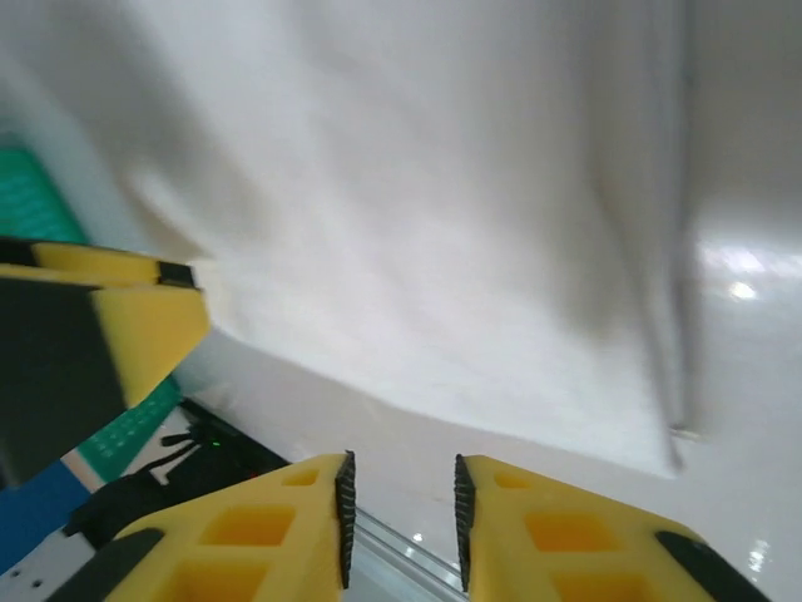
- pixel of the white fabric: [427, 251]
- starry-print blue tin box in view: no
